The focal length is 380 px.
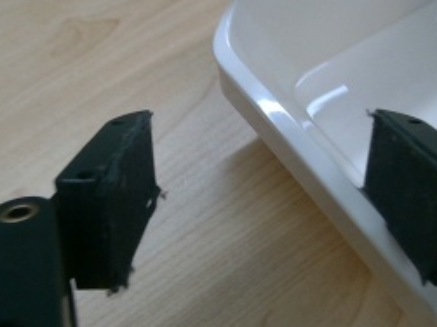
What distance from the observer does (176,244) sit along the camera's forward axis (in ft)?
0.480

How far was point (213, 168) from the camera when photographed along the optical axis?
16.0 cm

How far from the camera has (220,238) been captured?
147 millimetres

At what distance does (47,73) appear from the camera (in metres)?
0.185

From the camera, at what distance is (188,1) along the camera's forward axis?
0.205m

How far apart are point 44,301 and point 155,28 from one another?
168 mm

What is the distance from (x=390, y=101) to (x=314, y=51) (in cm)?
4.3

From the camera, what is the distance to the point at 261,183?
0.513 ft

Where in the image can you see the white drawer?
[425, 96]

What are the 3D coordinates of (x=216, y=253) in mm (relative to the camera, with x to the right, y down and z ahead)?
(0, 34, 144)

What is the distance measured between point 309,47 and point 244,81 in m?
0.071

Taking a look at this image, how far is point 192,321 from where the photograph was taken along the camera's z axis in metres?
0.134

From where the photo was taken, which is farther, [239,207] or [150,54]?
[150,54]

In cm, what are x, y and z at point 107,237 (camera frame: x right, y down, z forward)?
(-2.2, 1.5, 7.8)

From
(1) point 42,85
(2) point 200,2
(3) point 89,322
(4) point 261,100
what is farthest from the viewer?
(2) point 200,2

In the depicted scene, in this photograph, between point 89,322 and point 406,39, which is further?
point 406,39

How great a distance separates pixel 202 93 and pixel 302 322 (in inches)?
4.17

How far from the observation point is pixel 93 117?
0.173 meters
